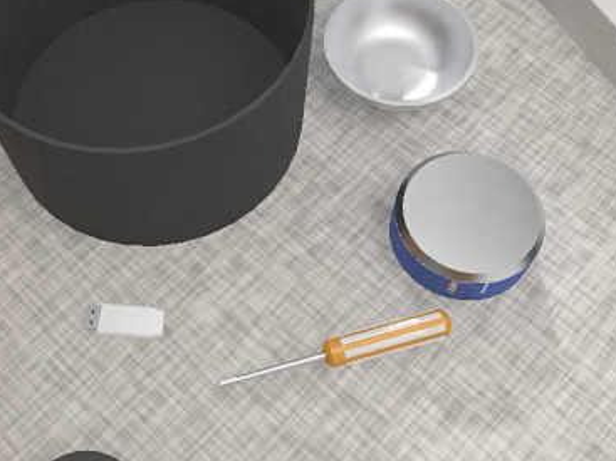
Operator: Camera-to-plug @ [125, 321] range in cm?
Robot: about 49 cm
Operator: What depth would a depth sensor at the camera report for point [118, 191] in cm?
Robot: about 45 cm
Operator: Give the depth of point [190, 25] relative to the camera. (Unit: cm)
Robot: about 59 cm
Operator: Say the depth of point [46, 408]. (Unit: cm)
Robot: about 47 cm
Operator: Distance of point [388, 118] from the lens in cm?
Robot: about 56 cm
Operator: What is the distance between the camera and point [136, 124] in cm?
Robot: about 55 cm
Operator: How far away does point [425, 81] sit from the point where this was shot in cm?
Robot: about 57 cm
